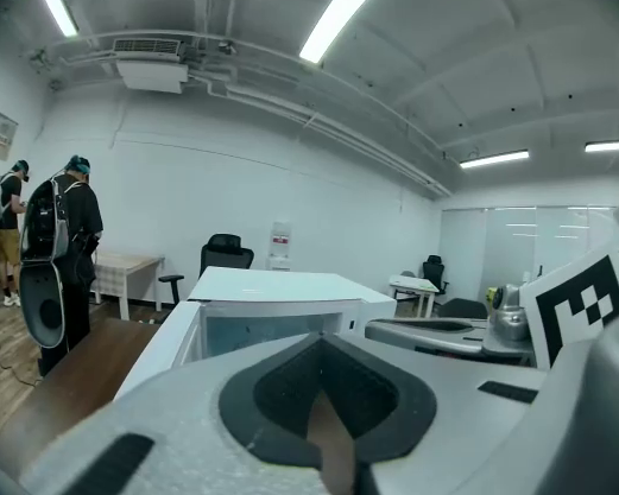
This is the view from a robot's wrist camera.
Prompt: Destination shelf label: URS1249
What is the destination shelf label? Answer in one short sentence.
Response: The destination shelf label is URS1249.

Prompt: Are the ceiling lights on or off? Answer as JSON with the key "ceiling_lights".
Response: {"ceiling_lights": "on"}

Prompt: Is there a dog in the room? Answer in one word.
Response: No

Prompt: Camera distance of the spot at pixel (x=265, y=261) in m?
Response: 2.41

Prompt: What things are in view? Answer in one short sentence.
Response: In view are two people, black office chairs, tables, a white boxy object, a black-and-white marker and ceiling lights.

